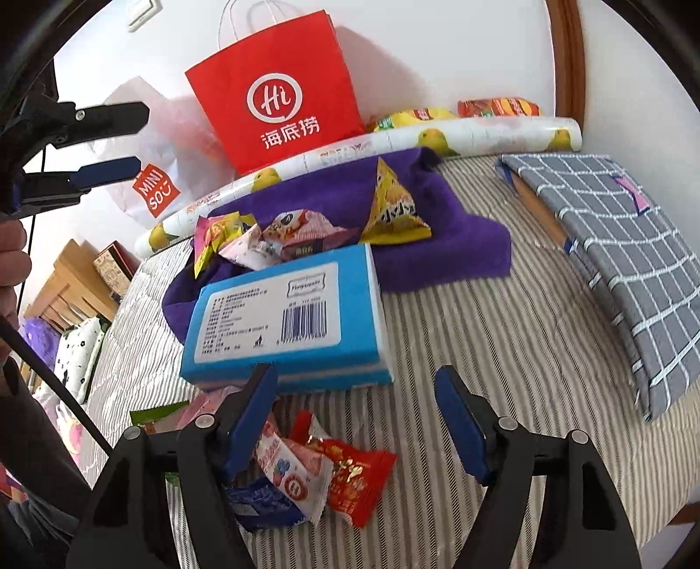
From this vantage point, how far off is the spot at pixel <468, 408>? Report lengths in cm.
7.9
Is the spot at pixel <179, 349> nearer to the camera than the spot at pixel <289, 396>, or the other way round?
spot at pixel <289, 396>
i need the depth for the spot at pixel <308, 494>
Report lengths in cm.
10.2
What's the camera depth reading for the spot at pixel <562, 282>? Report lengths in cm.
19.4
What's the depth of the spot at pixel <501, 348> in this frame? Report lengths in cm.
18.0
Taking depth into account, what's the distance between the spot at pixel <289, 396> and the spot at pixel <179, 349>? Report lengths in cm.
17.0
